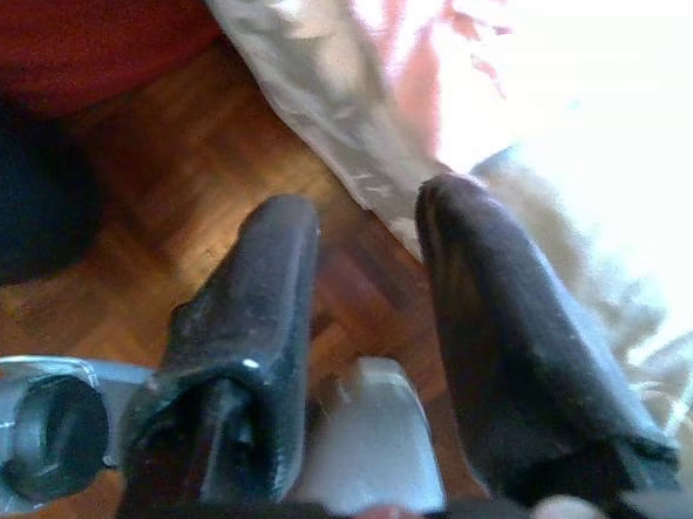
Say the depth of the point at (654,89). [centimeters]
24.2 centimeters.
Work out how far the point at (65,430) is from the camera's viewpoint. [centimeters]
32.8 centimeters.
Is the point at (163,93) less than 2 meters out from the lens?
Yes.
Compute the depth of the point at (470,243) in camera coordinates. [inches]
2.8 inches.
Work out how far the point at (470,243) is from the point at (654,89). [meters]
0.241 meters.
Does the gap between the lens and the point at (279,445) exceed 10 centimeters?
No.
